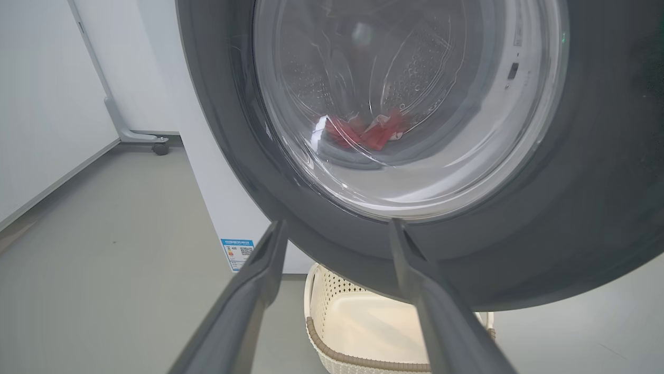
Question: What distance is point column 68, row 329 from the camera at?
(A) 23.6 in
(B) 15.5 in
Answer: (B) 15.5 in

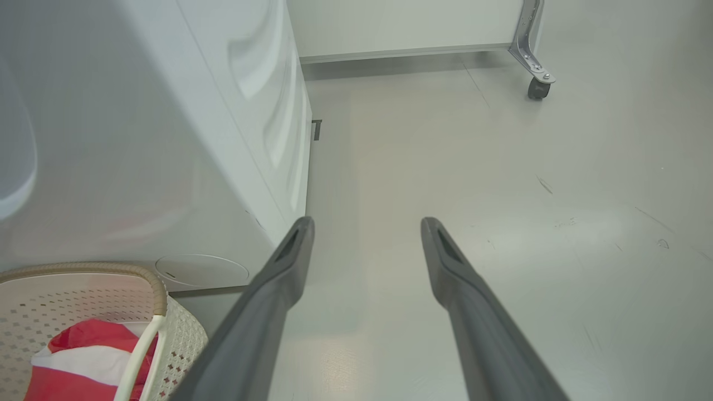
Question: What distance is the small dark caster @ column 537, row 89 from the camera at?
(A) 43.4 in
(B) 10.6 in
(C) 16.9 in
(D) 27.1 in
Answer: (D) 27.1 in

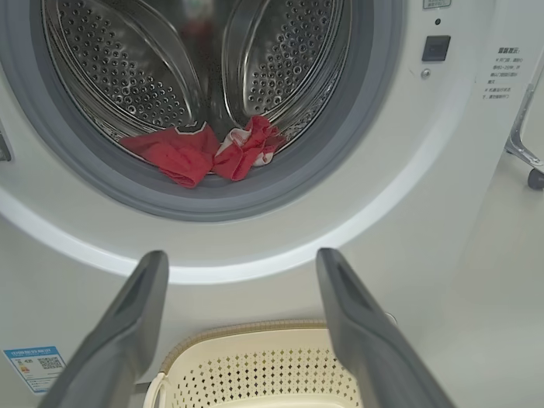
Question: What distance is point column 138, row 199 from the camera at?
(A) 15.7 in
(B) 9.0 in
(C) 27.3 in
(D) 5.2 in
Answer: (A) 15.7 in

